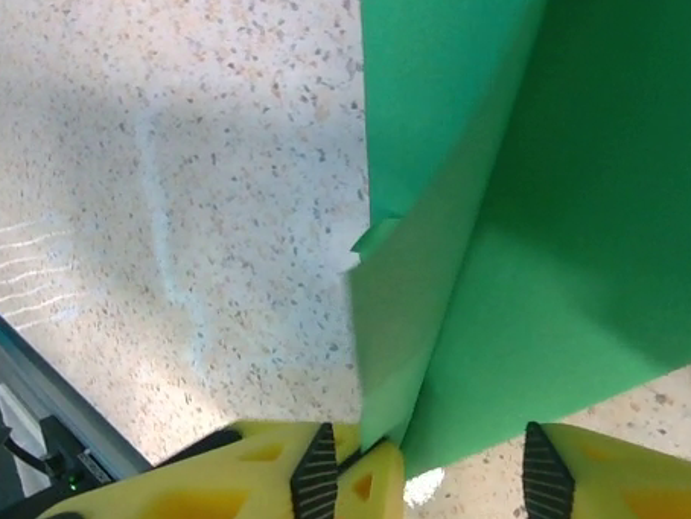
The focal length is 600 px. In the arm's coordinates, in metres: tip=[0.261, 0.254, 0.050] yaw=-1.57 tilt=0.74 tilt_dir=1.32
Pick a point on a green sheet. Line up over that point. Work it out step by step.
Green sheet: at (562, 268)
Where the gripper would land: (564, 352)
Error right in the picture: about -0.001 m
Error up in the picture: about 0.018 m
Picture right, in the arm's axes = (cos(yaw), sin(yaw)) = (cos(-1.57), sin(-1.57)) = (0.001, -1.000)
Picture up, in the arm's axes = (-sin(yaw), cos(yaw)) = (1.000, 0.001)
Move = error right * picture right + error up * picture up = -0.001 * (0.001, -1.000) + 0.018 * (1.000, 0.001) = (0.018, 0.001) m
Target = tip + move = (0.261, 0.254) + (0.018, 0.001) = (0.279, 0.255) m
Length of the move = sqrt(0.018^2 + 0.001^2) = 0.018 m
Already lined up (within 0.02 m)? 0.018 < 0.02, so yes
